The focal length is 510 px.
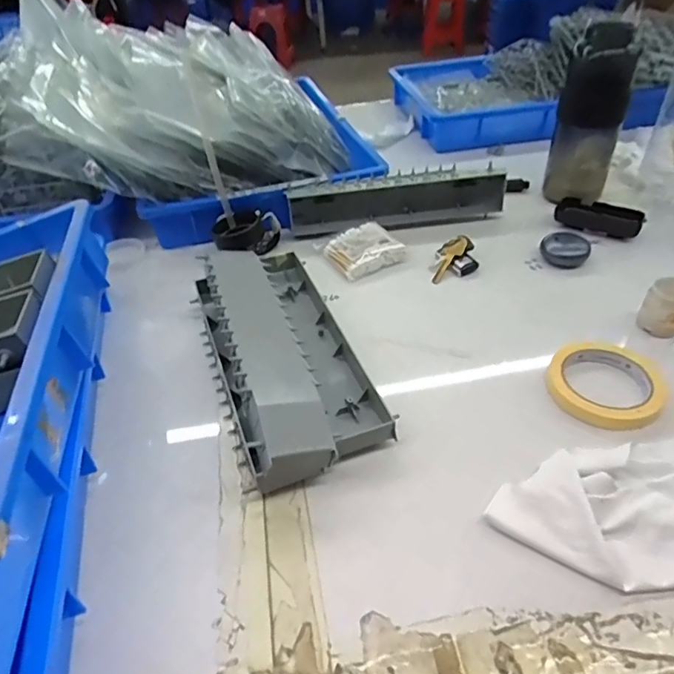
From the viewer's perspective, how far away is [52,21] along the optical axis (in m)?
0.75

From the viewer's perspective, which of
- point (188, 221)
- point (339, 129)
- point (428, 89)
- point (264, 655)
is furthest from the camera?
point (428, 89)

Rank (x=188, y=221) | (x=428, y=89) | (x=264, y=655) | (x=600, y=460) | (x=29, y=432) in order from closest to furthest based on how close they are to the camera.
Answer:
(x=29, y=432) → (x=264, y=655) → (x=600, y=460) → (x=188, y=221) → (x=428, y=89)

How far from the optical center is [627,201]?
0.77 meters

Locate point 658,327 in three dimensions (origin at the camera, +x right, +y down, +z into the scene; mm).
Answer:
(343, -10, 553)

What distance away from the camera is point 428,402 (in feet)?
1.64

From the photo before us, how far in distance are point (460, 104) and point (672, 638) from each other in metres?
0.98

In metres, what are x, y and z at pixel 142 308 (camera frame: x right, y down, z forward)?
(-0.238, -0.035, 0.628)

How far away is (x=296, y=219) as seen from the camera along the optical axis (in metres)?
0.75

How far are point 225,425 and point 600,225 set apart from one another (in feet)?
1.93

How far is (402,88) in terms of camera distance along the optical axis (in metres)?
1.12

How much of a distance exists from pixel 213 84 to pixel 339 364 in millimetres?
559

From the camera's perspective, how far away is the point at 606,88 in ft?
2.15

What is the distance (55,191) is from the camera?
74.7cm

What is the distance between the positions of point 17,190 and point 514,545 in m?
0.77

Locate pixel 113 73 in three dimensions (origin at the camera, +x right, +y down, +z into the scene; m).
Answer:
(-0.346, -0.408, 0.792)

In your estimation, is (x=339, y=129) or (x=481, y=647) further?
(x=339, y=129)

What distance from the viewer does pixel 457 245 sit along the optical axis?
67.9 centimetres

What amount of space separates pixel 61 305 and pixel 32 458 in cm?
13.9

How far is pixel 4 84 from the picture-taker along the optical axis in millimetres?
726

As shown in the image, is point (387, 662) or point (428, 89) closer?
point (387, 662)

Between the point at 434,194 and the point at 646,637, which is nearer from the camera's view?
the point at 646,637

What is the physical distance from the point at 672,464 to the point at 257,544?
351 mm
